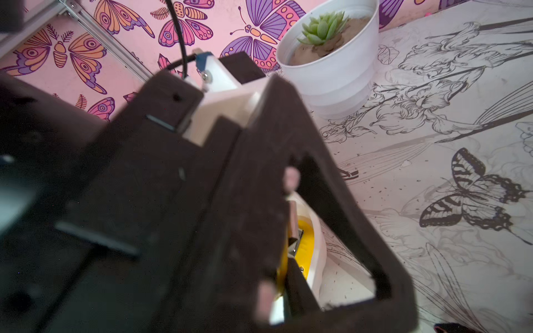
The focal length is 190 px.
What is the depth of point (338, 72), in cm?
22.0
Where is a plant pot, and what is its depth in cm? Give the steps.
Location: (331, 78)
Edge pixels: (276, 58), (375, 59)
Span in pixels = sqrt((375 - 276)**2 + (59 - 58)**2) = 99 px
Actual span ~ 12.7 cm
Distance from the camera = focal length * actual span / span in pixels = 190 * 12.7 / 99 = 24.4 cm
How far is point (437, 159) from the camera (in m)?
0.204
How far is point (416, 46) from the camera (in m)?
0.289
